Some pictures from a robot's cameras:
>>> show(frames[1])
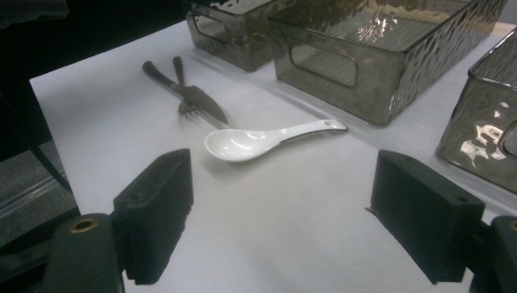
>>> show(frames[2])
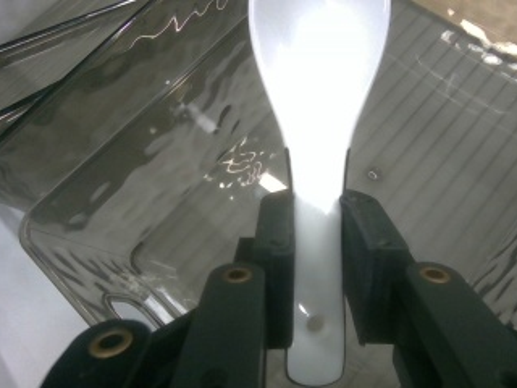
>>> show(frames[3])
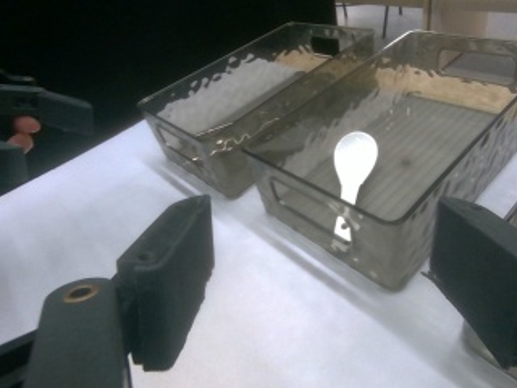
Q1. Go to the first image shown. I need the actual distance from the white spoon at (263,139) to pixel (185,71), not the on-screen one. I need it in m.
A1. 0.199 m.

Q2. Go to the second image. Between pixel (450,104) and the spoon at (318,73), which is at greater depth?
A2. Pixel (450,104).

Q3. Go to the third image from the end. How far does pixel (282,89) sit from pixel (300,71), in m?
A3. 0.037 m.

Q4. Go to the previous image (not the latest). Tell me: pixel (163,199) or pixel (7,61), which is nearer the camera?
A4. Pixel (163,199).

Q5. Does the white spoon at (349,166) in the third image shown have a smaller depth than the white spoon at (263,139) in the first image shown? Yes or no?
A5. No.

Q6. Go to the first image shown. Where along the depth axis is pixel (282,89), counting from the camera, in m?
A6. 0.322 m.

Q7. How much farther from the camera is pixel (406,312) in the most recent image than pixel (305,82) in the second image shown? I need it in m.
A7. 0.146 m.

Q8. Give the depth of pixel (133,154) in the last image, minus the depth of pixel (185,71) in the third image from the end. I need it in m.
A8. 0.103 m.

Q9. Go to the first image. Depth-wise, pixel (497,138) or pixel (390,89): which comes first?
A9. Pixel (497,138).

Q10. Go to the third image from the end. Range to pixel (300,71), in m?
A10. 0.293 m.

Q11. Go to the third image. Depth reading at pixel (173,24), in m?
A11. 0.960 m.

